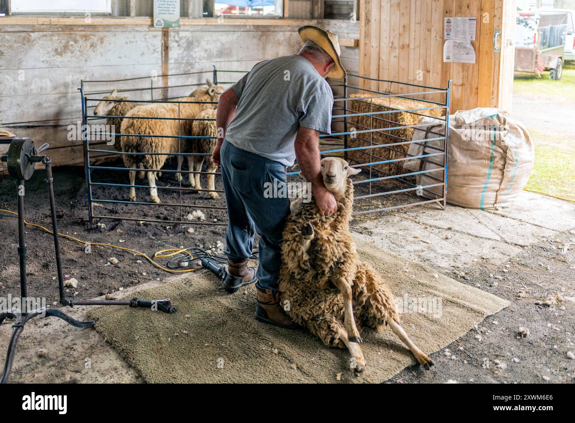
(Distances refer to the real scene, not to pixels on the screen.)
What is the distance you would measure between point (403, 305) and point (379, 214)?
7.15 ft

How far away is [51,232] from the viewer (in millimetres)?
5527

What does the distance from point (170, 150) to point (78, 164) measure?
191cm

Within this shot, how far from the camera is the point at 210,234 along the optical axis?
5.59m

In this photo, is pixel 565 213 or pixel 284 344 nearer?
pixel 284 344

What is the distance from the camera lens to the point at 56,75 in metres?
7.22

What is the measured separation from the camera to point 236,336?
143 inches

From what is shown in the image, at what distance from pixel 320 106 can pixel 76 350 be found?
6.96 ft

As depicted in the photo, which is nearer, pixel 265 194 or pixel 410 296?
pixel 265 194

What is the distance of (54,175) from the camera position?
7.25 metres

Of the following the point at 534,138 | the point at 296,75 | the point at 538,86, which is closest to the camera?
the point at 296,75

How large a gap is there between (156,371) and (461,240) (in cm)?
330

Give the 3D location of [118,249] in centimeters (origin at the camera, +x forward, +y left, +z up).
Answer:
(515, 156, -35)

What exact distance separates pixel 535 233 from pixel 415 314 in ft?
7.54

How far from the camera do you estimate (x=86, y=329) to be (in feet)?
12.2

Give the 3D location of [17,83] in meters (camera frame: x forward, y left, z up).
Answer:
(6.95, 3.36, 1.60)

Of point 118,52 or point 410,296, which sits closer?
point 410,296

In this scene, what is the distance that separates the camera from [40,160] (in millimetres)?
3383

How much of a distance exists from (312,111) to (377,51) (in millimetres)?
5610

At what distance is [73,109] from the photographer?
7.48 meters

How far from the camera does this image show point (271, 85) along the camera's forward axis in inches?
132

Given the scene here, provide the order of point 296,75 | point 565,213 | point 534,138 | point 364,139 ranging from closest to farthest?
point 296,75 < point 565,213 < point 364,139 < point 534,138

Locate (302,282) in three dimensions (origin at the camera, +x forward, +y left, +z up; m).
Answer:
(3.58, -0.10, -0.46)
